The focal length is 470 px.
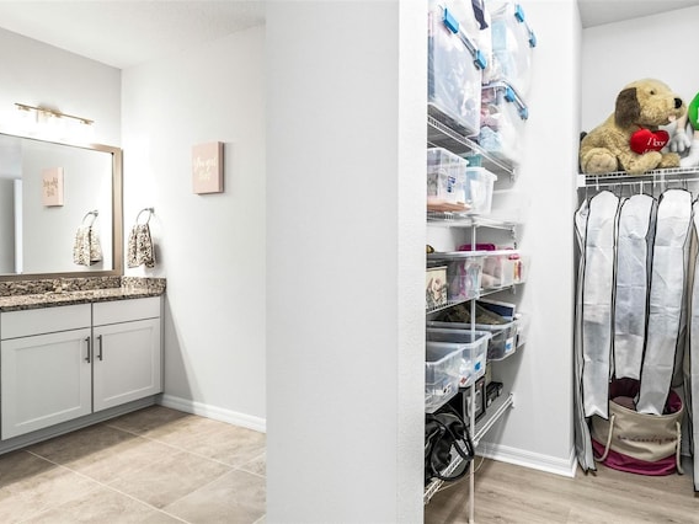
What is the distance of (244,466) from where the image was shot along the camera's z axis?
8.42 feet

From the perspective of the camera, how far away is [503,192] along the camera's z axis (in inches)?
103

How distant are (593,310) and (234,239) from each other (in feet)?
7.29

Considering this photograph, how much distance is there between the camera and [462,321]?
213cm

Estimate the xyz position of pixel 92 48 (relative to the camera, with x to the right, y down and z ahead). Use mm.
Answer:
(-1818, -1513, 3300)

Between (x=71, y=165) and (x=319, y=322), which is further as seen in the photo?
(x=71, y=165)

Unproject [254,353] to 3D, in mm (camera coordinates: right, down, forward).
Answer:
(-638, 613, 3122)

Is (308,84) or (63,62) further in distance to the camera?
(63,62)

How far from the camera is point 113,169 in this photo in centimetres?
365

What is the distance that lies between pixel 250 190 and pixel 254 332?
95 centimetres

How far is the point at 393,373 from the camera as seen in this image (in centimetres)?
115

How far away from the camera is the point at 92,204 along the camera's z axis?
3553 mm

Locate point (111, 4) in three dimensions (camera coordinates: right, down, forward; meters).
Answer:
(-1.39, -1.51, 2.72)

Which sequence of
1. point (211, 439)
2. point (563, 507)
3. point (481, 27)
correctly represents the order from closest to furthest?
point (481, 27) < point (563, 507) < point (211, 439)

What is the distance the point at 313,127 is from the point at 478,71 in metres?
0.83

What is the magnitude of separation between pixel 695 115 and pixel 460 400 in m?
2.10

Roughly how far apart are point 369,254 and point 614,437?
217 cm

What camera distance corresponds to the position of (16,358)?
265cm

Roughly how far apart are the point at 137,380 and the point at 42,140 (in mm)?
1809

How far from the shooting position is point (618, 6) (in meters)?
2.64

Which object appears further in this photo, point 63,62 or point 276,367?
point 63,62

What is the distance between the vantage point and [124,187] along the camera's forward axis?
3703mm

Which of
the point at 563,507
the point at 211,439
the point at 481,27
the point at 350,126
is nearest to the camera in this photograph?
the point at 350,126
